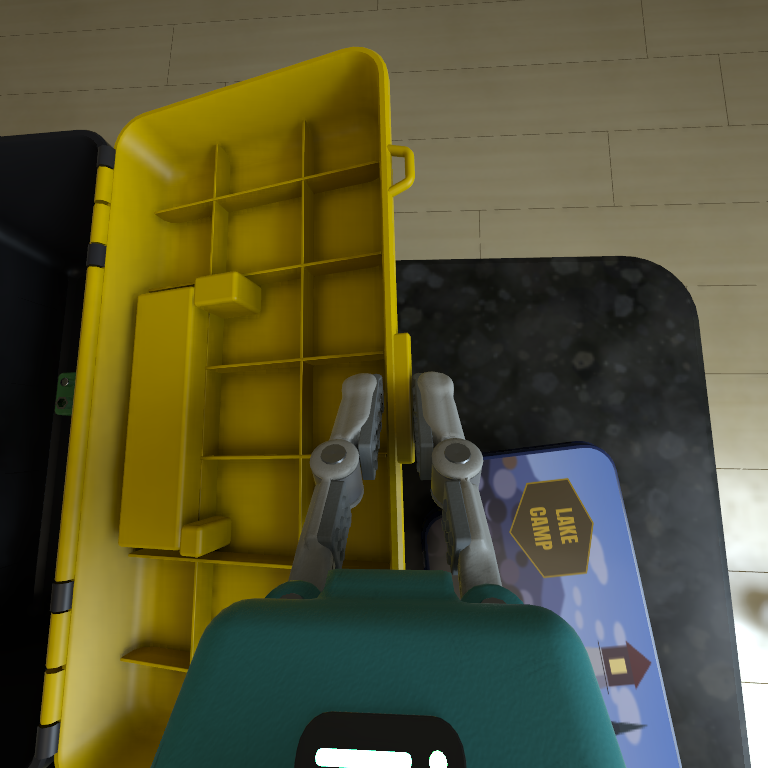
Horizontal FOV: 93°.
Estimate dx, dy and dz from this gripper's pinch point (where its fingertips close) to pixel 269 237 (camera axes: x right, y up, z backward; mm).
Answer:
(-61, 81, -59)

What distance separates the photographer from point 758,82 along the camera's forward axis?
733 millimetres

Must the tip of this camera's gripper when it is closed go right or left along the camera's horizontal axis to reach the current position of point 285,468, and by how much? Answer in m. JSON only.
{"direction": "left", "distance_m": 0.047}

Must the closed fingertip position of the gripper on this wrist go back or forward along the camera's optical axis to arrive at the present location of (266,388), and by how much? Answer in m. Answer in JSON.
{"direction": "forward", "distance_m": 0.047}

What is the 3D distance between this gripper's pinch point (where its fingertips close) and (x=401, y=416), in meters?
0.002

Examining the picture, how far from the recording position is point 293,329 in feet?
0.550

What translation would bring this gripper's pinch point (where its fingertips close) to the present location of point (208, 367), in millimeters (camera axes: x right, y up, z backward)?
(-84, 17, -45)

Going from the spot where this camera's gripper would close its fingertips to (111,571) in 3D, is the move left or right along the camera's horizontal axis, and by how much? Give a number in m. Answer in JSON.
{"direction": "left", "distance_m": 0.122}

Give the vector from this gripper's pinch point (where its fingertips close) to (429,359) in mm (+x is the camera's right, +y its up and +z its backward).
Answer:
(28, 27, -141)

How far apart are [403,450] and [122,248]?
16.5 cm

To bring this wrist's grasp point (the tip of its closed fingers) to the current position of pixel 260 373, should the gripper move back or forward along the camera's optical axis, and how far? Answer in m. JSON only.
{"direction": "forward", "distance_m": 0.049}

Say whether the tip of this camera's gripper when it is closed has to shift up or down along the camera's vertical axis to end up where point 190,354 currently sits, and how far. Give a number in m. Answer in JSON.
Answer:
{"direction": "up", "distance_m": 0.022}

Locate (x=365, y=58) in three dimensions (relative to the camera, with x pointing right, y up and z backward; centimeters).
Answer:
(-0.7, 13.0, -14.5)

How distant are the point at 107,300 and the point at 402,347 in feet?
0.460

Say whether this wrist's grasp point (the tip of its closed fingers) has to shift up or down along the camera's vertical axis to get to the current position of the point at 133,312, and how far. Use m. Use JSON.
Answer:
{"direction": "up", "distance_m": 0.043}

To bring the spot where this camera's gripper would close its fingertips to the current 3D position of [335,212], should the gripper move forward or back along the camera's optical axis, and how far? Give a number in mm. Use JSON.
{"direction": "forward", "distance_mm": 51}

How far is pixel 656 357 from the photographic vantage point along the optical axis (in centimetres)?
25.0

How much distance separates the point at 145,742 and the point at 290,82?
11.22 inches

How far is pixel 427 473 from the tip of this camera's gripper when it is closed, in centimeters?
2.4

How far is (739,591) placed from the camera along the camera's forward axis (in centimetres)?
60.2
